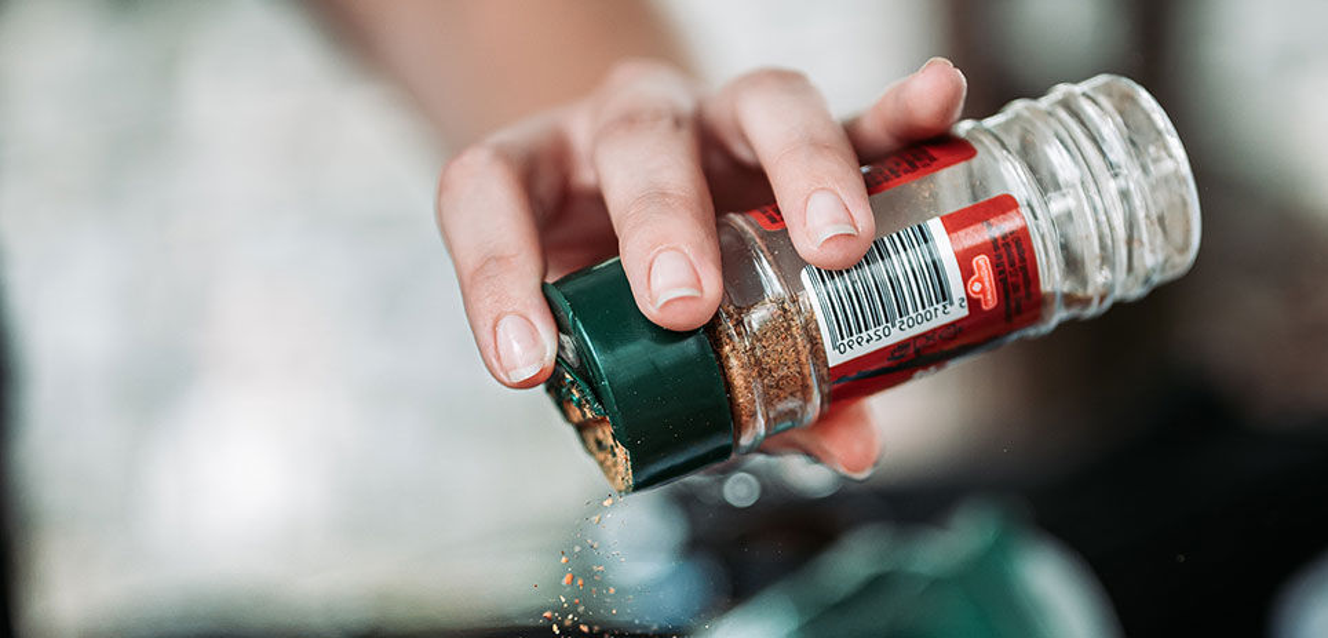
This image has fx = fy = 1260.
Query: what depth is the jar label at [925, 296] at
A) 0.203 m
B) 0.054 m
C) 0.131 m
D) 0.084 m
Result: A
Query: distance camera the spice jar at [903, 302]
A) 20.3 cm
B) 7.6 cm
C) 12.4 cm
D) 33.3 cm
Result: A
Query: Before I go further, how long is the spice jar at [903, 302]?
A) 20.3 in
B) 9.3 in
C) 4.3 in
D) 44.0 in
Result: C
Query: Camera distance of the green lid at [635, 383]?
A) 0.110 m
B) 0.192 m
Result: B
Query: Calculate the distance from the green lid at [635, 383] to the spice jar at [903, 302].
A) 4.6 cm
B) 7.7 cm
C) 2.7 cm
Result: A
